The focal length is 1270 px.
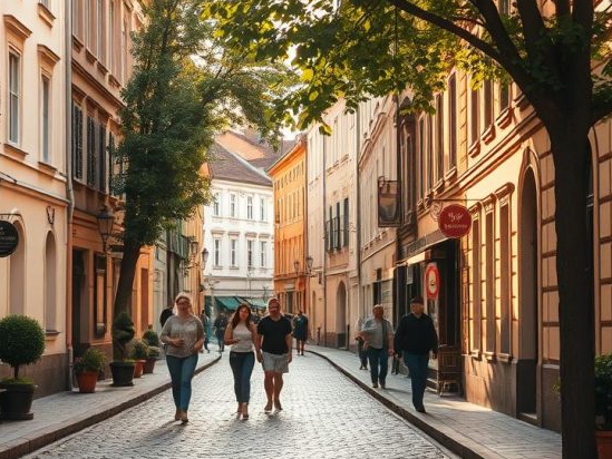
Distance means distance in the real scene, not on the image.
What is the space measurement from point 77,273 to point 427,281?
8.06m

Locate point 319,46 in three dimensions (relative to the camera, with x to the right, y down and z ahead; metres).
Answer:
(0.11, -1.57, 10.95)

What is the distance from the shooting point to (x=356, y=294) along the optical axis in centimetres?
5447

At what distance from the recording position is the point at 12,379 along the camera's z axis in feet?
58.5

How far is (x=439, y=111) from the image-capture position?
2795 centimetres

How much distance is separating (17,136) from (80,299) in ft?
22.9

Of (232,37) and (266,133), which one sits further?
(266,133)

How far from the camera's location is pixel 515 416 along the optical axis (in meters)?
18.5

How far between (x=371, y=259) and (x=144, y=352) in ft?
56.1

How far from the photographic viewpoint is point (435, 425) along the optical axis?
1708 cm

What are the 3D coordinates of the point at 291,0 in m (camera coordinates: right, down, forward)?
(-0.13, -1.97, 10.95)

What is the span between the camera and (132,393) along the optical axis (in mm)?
24142

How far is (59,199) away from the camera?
25510 millimetres

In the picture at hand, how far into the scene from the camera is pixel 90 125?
97.4 ft

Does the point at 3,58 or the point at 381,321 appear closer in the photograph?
the point at 3,58

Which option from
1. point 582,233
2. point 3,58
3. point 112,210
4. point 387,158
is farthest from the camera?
point 387,158

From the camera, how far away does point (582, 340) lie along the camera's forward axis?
1088 centimetres

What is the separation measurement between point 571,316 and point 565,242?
638 millimetres

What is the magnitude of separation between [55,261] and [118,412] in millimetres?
5548

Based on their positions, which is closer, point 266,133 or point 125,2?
point 266,133

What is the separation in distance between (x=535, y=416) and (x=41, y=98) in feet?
39.0

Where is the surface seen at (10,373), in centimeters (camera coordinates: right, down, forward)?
(-492, 240, 2107)

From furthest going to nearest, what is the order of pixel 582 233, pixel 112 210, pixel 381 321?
pixel 112 210, pixel 381 321, pixel 582 233
